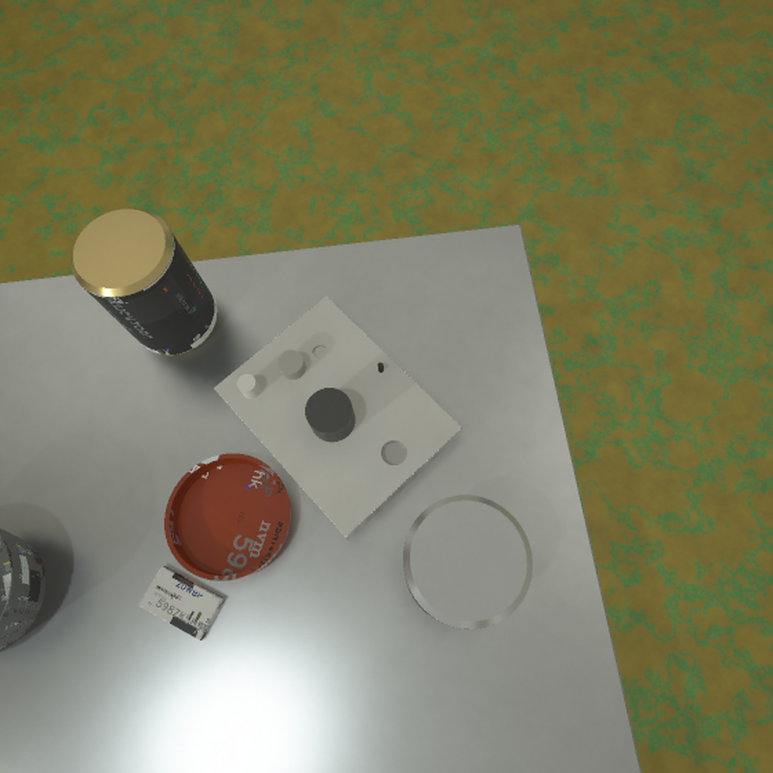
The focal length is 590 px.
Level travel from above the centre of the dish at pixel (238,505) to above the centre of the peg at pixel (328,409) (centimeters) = 10.6 cm
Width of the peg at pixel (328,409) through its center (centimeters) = 3.5 cm
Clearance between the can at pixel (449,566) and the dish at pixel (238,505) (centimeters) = 9.0 cm
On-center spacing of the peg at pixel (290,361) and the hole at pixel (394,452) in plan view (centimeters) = 10.8 cm
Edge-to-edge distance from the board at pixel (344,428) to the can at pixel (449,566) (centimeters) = 3.3 cm
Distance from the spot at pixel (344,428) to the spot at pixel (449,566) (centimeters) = 14.1 cm
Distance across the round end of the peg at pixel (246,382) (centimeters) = 1.5 cm
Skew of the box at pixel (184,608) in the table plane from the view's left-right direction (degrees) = 26°
